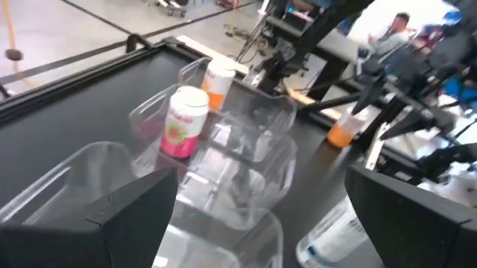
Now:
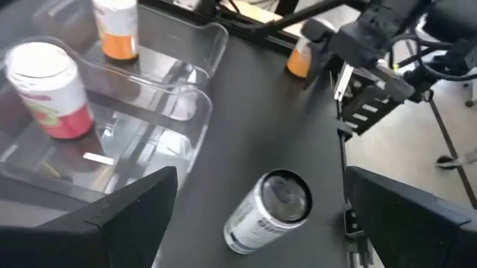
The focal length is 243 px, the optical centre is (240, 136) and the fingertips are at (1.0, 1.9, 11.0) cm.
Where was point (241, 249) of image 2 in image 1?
[317, 265]
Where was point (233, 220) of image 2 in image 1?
[313, 235]
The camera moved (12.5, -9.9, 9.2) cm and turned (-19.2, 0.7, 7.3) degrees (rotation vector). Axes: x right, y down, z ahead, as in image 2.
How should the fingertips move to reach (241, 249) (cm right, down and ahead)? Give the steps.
Match in image 1: (317, 265)
Lens distortion: small
Corrected for the turn = (317, 265) rotated by (19.2, -0.7, -7.3) degrees = (315, 164)
Disparity in y = 164 - 249 = -85 px
Pixels from centre = 164 - 136 = 28 px
Depth = (focal length · move down - pixels from centre · move ahead) / disparity = (243 · (-9.9) - 28 · 9.2) / (-85) = (-2405.7 - 257.6) / (-85) = -2663.3 / (-85) = 31.3 cm
Right of the camera ≈ 0.1 cm
Down from the camera ≈ 14.8 cm
Offset = (right, down, depth) - fingertips = (0.1, 14.8, 31.3) - (1.0, 1.9, 11.0) = (-0.9, 12.9, 20.3) cm
Would the fingertips close on that exact spot? no
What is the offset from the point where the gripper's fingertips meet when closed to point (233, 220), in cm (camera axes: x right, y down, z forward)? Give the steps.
Match in image 1: (313, 235)
Lens distortion: small
Corrected for the turn = (313, 235) rotated by (19.2, -0.7, -7.3) degrees = (311, 140)
Disparity in y = 140 - 220 = -80 px
Pixels from centre = 140 - 136 = 4 px
Depth = (focal length · move down - pixels from centre · move ahead) / disparity = (243 · (-9.9) - 4 · 9.2) / (-80) = (-2405.7 - 36.8) / (-80) = -2442.5 / (-80) = 30.5 cm
Right of the camera = (x - centre x) · depth / focal length = (233 - 240) · 30.5 / 243 = -0.9 cm
Down from the camera = (y - centre y) · depth / focal length = (220 - 136) · 30.5 / 243 = 10.5 cm
Offset = (right, down, depth) - fingertips = (-0.9, 10.5, 30.5) - (1.0, 1.9, 11.0) = (-1.9, 8.6, 19.5) cm
Would the fingertips close on that exact spot? no
